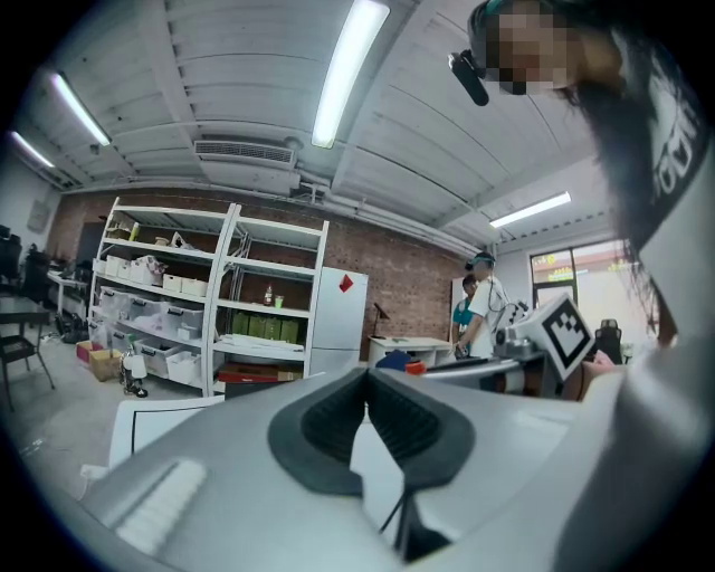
Q: What is the Euclidean distance between the surface at column 379, row 260 and the surface at column 438, row 356? Give it in feet.
A: 6.1
Q: What is the Euclidean distance between the surface at column 283, row 283 and the surface at column 464, row 192? Give it in feet.
A: 9.6
Q: What is the Euclidean distance between the surface at column 499, row 187 and the surface at column 373, row 346? Give it in feet.
A: 9.5
Q: How far away does the surface at column 383, row 274 sit from the point where this was shot? Give it in feet.
A: 8.9
